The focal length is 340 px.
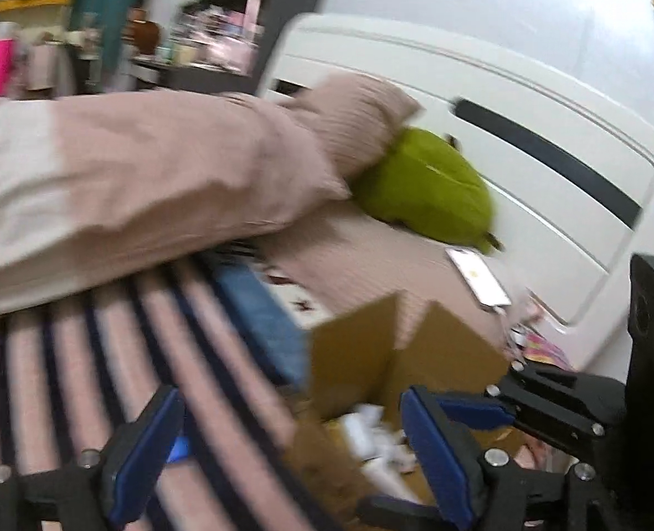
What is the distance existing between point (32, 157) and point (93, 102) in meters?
0.181

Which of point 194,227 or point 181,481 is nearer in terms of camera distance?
point 181,481

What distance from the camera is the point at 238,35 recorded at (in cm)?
154.1

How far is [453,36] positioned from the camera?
0.746 m

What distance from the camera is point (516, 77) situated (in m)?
0.647

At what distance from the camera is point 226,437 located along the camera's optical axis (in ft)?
1.031

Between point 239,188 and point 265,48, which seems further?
point 265,48

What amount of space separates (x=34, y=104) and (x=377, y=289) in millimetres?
677

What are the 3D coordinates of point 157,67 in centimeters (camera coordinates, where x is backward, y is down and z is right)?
(-121.6, -93.0, -73.2)

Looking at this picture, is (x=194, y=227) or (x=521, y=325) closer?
(x=194, y=227)

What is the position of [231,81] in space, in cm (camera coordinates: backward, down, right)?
(-124.1, -78.7, -37.8)

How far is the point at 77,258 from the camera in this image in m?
0.357

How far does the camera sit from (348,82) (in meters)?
0.584

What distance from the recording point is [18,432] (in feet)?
0.673

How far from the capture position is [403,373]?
1.169 feet

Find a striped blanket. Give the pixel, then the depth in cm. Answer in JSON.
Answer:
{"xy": [73, 422], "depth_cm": 25.1}

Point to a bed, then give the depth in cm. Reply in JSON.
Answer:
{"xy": [161, 322], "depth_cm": 41.9}

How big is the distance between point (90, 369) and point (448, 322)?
0.402 meters

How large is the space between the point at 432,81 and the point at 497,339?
69.7 cm
